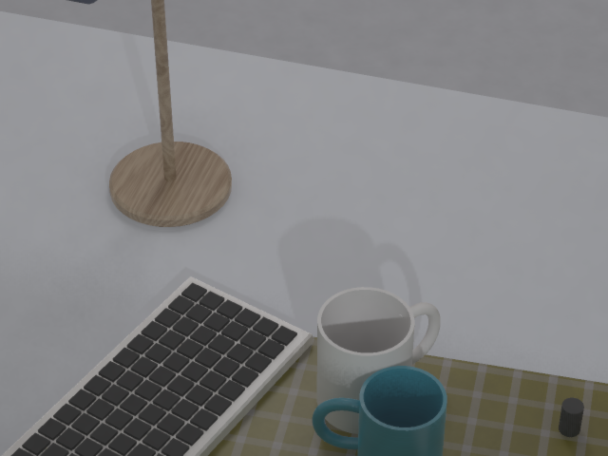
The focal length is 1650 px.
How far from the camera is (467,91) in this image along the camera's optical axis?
3.21m

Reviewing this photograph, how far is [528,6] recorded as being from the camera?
11.256 ft

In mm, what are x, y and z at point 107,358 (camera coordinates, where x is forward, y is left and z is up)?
(1378, 164, -109)

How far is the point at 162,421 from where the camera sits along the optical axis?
1.32 metres

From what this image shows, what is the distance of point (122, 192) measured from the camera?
153.9 centimetres

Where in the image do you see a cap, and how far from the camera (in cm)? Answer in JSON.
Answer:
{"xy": [571, 417], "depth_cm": 131.6}

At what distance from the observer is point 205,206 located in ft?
5.00

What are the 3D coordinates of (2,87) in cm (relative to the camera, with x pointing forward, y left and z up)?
(168.4, 30.8, 14.3)

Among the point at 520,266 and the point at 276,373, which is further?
the point at 520,266

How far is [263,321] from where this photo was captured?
140.7 centimetres

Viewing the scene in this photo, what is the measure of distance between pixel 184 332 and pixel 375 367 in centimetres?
19.6

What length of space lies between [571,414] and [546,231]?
0.25 meters

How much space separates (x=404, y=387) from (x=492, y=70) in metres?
2.03

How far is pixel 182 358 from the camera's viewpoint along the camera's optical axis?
4.508ft

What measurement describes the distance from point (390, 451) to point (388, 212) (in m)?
0.34

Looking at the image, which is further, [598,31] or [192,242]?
[598,31]

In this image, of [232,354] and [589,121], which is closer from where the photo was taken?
[232,354]

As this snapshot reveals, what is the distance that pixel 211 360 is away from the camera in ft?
4.50
